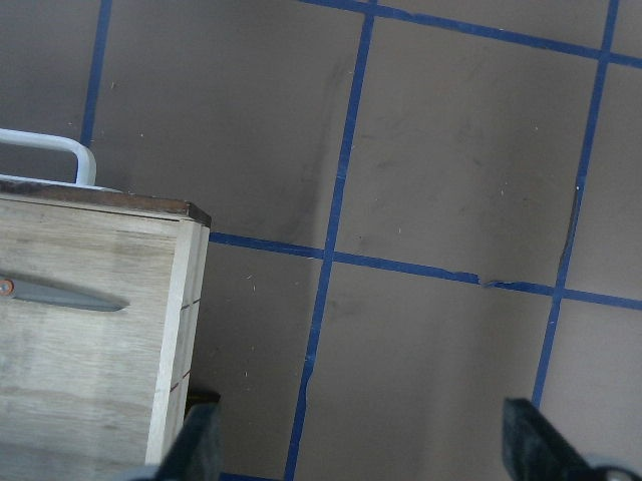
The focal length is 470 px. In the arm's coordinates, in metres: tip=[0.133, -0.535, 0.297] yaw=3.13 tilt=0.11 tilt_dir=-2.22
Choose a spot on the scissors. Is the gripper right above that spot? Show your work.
Scissors: pixel (14, 288)
Spot straight below the gripper: (318, 296)
Gap right in the picture ~ -0.219 m
Gap up in the picture ~ 0.027 m
Picture right, in the arm's axes = (cos(yaw), sin(yaw)) = (cos(3.13), sin(3.13)) = (-1.000, 0.012)
Picture up, in the arm's axes = (-sin(yaw), cos(yaw)) = (-0.012, -1.000)
Move = gap right * picture right + gap up * picture up = -0.219 * (-1.000, 0.012) + 0.027 * (-0.012, -1.000) = (0.219, -0.030) m
Target = tip + move = (0.133, -0.535) + (0.219, -0.030) = (0.352, -0.565) m
Distance to move = sqrt(0.219**2 + (-0.030)**2) = 0.221 m
Lined up (within 0.02 m)? 0.221 >= 0.02, so no
